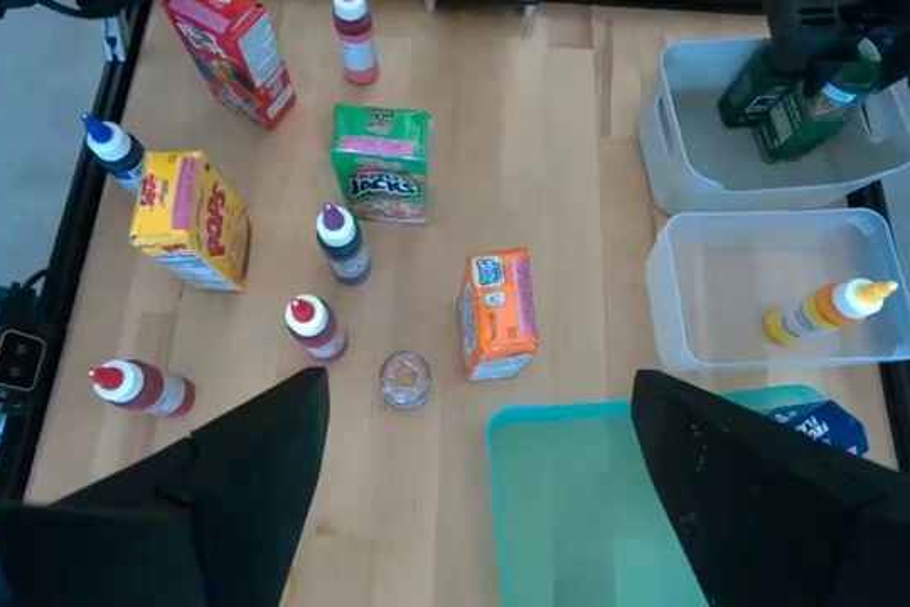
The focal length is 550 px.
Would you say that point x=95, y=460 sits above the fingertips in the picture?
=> no
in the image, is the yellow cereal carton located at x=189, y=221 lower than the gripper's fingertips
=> no
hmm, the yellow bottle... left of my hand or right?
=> right
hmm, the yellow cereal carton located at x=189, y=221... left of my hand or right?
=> left
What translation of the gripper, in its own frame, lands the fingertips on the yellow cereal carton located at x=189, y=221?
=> 0.181 meters left, 0.026 meters down, 0.275 meters forward
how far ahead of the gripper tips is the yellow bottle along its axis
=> 0.275 meters
